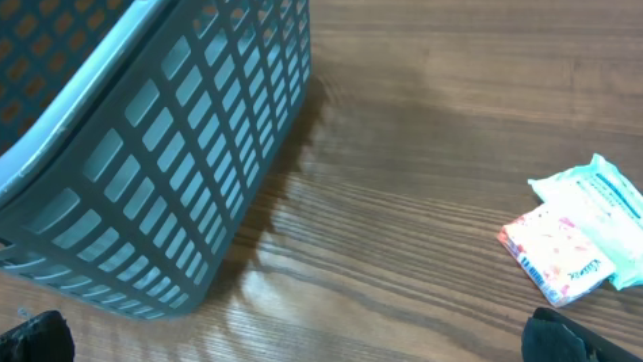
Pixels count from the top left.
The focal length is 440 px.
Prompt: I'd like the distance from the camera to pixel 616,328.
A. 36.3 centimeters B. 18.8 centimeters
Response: A

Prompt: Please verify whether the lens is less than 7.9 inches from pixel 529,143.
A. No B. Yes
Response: A

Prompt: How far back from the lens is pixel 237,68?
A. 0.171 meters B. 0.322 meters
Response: B

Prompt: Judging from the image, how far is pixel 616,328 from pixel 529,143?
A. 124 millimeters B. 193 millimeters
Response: B

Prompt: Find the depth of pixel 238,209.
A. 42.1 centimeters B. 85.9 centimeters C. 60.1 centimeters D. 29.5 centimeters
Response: A

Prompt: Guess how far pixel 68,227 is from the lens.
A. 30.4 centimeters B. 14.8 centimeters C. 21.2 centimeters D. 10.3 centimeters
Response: C

